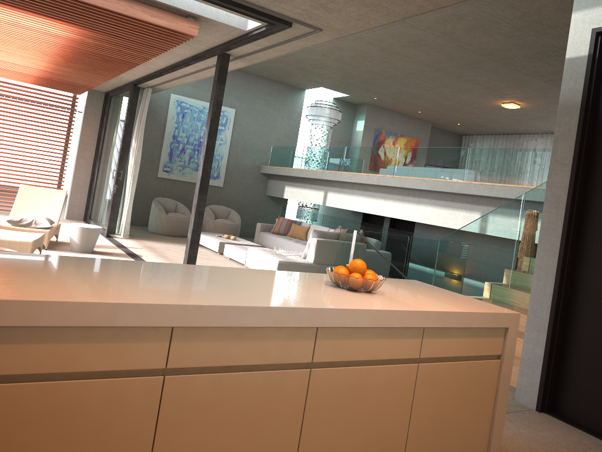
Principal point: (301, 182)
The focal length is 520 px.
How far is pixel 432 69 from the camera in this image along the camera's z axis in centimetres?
1062

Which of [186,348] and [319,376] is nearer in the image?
[186,348]

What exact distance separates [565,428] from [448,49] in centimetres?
689

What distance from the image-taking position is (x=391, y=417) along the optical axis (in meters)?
2.37

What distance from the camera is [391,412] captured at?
7.78 feet

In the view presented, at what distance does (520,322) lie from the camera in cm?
522

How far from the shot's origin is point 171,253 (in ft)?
29.2

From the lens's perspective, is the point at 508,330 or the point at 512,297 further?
the point at 512,297

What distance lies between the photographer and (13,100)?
36.0 feet

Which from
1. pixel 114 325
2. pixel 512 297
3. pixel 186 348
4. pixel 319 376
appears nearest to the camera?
pixel 114 325

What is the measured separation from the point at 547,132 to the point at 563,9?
29.9 feet

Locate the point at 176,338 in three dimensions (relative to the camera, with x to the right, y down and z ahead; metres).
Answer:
(-0.44, 0.54, 1.81)

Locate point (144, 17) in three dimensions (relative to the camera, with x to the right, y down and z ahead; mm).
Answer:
(-1499, -1583, 4990)

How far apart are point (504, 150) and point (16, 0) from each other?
21.7 feet

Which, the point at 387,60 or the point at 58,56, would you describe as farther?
the point at 387,60

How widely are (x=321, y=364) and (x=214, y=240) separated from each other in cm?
791

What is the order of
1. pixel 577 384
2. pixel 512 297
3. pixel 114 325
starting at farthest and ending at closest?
pixel 512 297 → pixel 577 384 → pixel 114 325

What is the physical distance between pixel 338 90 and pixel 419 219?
583cm

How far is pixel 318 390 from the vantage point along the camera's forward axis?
2.15m

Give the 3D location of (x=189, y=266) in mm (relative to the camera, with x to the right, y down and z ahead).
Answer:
(-557, 417, 2584)

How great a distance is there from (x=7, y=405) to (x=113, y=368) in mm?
308

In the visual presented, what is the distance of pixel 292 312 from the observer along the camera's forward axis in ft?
6.68

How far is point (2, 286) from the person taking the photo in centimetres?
165
